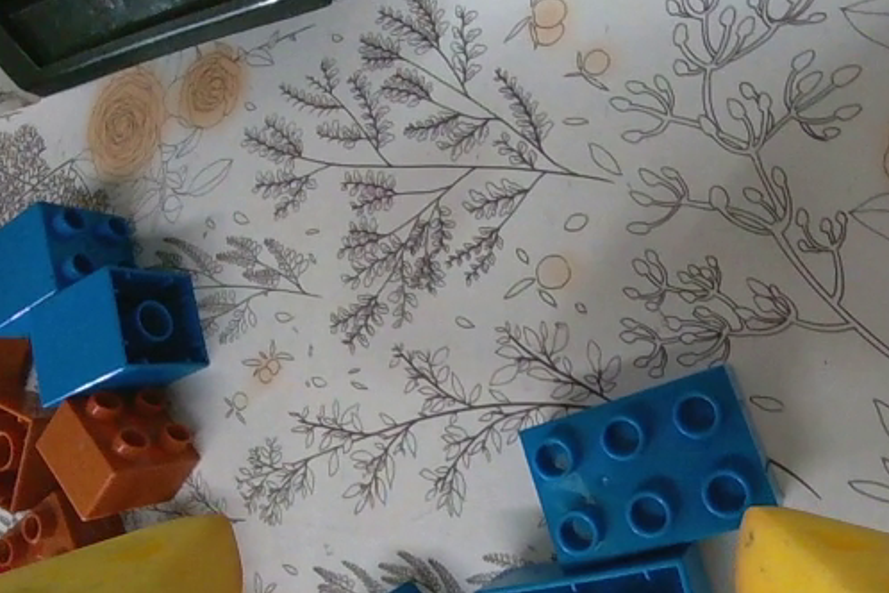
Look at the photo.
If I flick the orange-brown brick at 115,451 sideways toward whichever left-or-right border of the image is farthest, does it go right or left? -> Right.
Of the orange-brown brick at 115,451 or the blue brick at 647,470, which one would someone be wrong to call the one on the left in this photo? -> The blue brick.
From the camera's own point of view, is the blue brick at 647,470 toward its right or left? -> Right.
